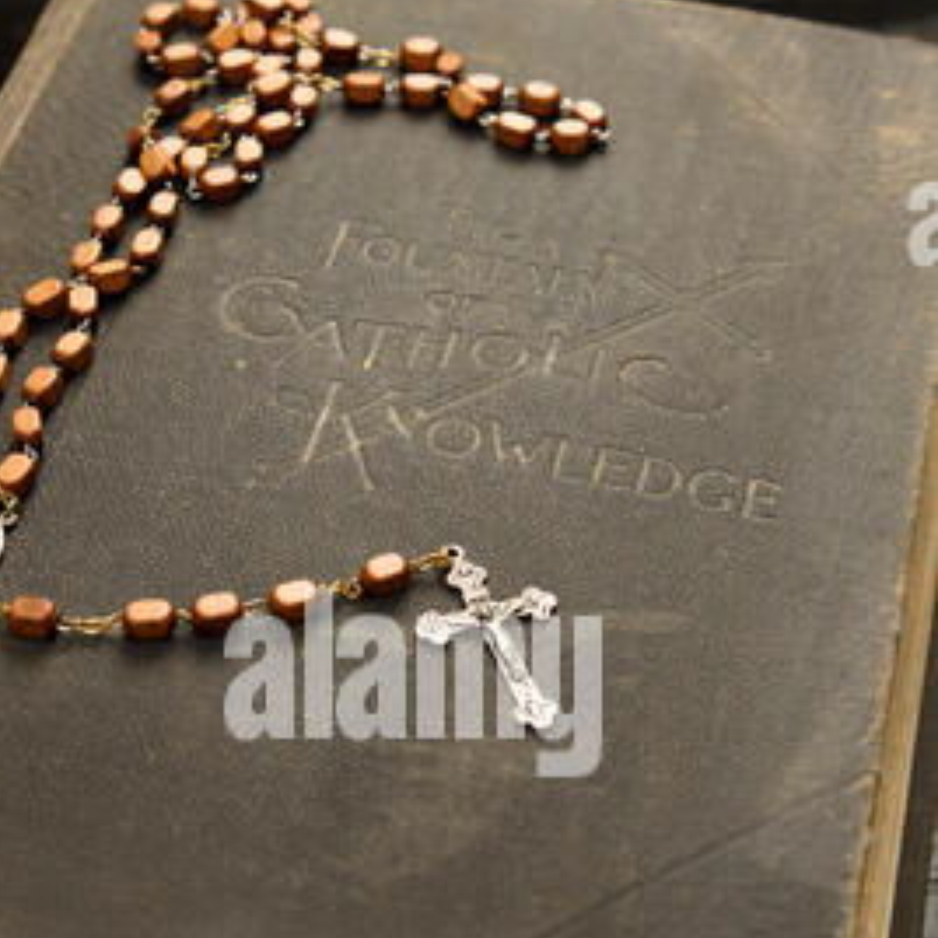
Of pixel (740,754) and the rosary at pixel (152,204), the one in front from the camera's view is pixel (740,754).
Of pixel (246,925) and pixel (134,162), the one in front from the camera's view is pixel (246,925).
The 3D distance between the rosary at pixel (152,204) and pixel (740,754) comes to 18.0cm.
